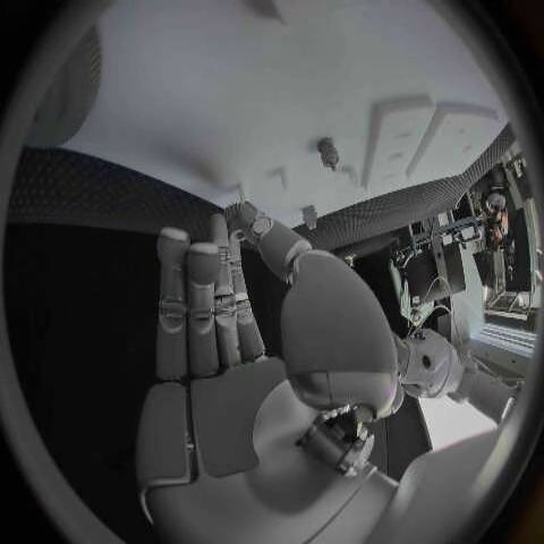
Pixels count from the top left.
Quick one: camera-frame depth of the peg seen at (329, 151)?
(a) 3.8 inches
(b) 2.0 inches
a
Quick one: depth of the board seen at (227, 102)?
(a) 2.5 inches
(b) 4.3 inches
a
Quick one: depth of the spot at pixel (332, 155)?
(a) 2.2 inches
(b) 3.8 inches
b
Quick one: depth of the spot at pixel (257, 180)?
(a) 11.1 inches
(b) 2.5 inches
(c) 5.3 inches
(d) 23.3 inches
c
